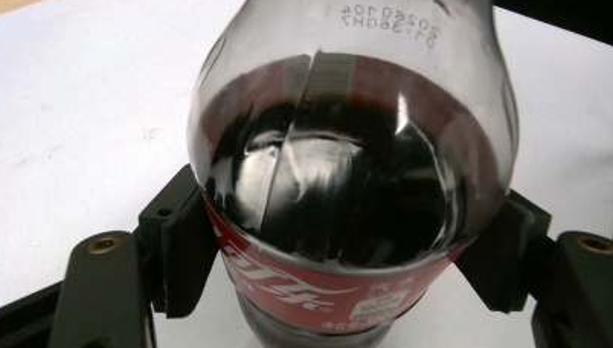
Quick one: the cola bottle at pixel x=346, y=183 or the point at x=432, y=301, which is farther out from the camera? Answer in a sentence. That would be the point at x=432, y=301.
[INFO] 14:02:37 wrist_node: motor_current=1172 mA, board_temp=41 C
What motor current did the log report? 1172 mA
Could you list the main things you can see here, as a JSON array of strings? ["bottle of dark liquid", "red and white label", "black gripper jaws", "white surface"]
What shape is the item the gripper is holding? It is rounded and roughly cylindrical, narrowing towards its top and below its middle.
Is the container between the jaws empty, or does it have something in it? Partly filled
